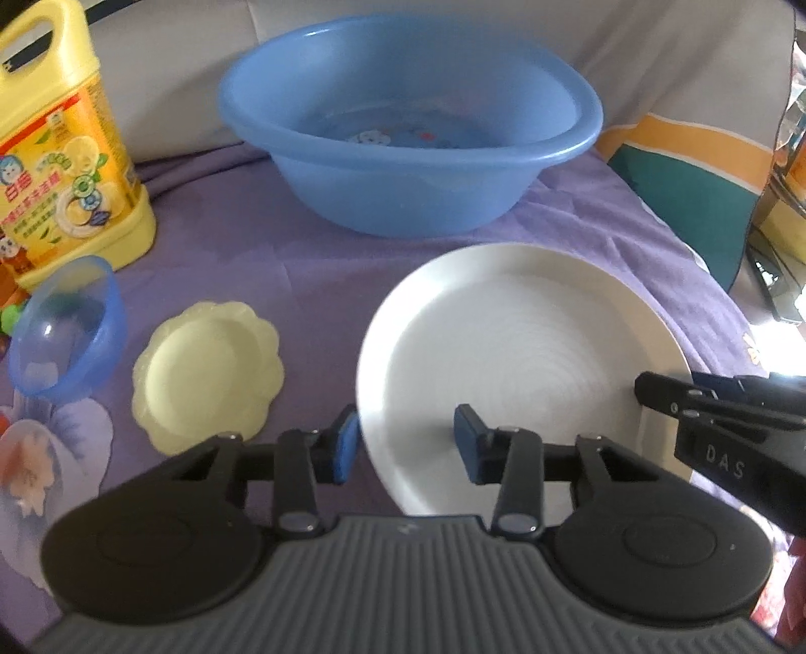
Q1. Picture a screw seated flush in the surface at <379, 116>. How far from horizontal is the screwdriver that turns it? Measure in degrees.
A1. 78

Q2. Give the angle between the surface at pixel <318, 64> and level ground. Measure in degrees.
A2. 76

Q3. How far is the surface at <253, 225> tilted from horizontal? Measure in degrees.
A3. 0

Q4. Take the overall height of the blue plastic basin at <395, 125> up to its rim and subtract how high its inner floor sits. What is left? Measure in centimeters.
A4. 9.6

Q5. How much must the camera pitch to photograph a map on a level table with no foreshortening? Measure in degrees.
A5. 32

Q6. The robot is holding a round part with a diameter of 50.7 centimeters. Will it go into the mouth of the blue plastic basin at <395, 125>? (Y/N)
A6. N

